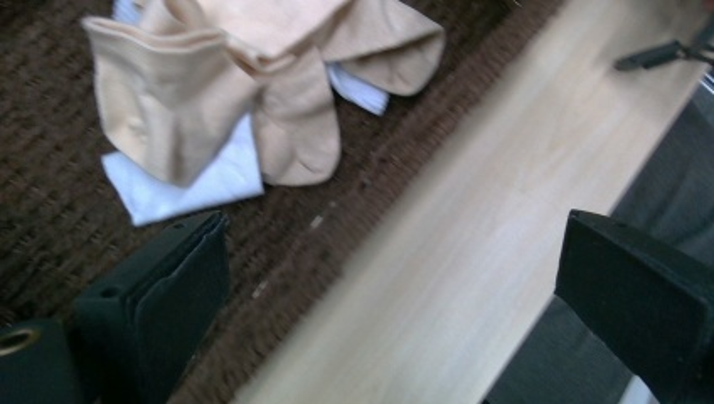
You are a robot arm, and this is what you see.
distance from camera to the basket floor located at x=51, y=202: 23 cm
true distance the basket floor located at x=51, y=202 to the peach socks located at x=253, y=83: 15 cm
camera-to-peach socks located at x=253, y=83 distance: 22 cm
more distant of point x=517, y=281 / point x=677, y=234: point x=677, y=234
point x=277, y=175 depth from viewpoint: 24 cm
